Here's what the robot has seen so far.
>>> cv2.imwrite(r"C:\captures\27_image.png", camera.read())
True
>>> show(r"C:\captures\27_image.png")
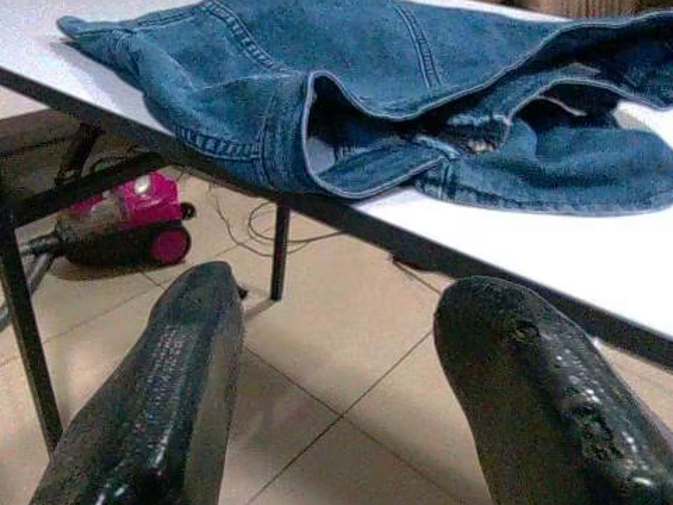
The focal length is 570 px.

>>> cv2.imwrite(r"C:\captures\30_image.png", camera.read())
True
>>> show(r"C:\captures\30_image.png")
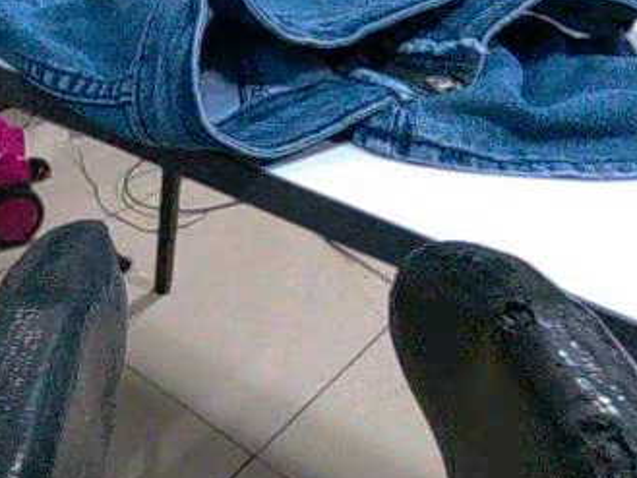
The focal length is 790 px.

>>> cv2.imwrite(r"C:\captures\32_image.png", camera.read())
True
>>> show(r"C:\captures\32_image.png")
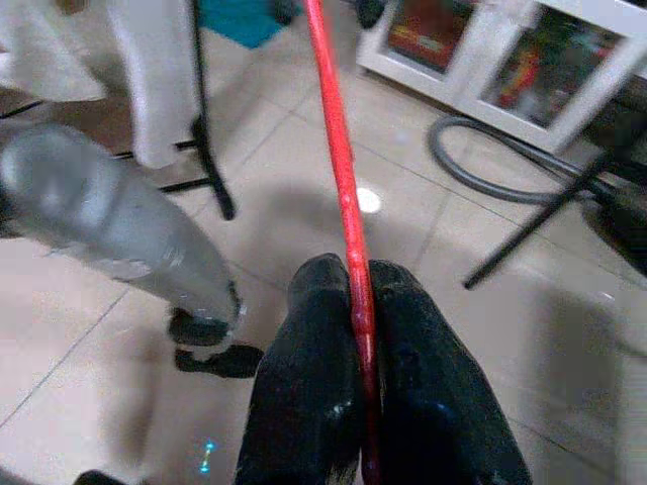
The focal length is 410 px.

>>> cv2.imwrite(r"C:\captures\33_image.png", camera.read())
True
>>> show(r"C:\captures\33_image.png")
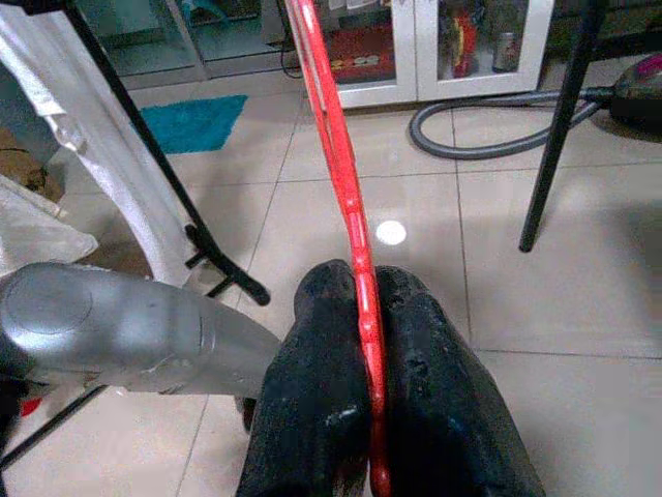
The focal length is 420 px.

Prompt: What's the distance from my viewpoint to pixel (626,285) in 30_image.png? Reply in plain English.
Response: It's 25.1 centimetres away.

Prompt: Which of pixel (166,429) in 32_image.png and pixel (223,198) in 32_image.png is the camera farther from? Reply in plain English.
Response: I'd go with pixel (223,198) in 32_image.png.

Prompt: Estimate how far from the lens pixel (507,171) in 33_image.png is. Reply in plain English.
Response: Roughly 109.3 centimetres.

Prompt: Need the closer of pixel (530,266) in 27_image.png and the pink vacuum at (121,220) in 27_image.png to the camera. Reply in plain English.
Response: Pixel (530,266) in 27_image.png is nearer.

